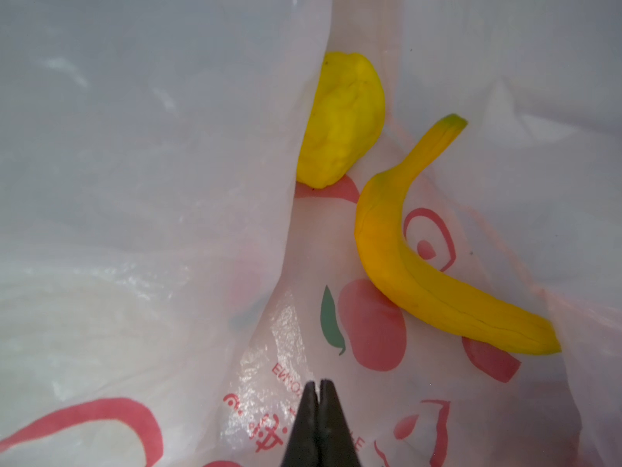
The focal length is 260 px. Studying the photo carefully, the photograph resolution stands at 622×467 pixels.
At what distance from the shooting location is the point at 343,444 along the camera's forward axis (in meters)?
0.07

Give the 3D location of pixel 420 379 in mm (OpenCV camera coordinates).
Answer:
(79, 98, 184)

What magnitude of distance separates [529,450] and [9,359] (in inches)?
13.63

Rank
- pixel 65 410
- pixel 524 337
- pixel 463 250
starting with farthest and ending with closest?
pixel 463 250 > pixel 524 337 > pixel 65 410

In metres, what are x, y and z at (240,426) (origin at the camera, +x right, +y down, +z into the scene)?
(-0.043, 0.111, 0.157)

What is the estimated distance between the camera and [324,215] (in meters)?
0.19

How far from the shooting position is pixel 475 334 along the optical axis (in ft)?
0.57

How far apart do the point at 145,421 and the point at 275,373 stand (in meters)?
0.08

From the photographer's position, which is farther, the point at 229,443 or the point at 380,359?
the point at 380,359

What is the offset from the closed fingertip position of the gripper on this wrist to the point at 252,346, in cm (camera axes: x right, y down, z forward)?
(-3.8, 1.4, 7.4)

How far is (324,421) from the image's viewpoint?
0.07 m

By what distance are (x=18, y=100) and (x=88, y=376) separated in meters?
0.16

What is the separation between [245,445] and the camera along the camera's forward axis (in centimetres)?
15.6

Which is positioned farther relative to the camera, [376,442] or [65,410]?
[376,442]

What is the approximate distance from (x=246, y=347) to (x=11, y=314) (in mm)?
127

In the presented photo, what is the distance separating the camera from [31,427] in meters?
0.14

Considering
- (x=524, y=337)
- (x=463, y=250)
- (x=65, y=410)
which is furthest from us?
(x=463, y=250)

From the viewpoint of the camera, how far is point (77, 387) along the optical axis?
14.6 centimetres

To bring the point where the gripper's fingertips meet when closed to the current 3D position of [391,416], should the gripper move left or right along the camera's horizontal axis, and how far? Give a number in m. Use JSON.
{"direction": "right", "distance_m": 0.055}

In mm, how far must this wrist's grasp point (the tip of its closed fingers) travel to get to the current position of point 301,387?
86

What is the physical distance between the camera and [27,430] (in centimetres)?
13.9

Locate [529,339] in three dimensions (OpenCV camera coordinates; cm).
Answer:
(14.6, 6.6, 17.0)

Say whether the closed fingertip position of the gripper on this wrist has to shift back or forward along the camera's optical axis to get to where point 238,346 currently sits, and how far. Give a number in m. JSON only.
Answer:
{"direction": "forward", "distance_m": 0.072}

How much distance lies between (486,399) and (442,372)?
0.139 feet

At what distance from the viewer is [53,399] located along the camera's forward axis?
5.63 inches

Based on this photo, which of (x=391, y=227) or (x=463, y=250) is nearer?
(x=391, y=227)

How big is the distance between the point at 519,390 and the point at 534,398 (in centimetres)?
1.5
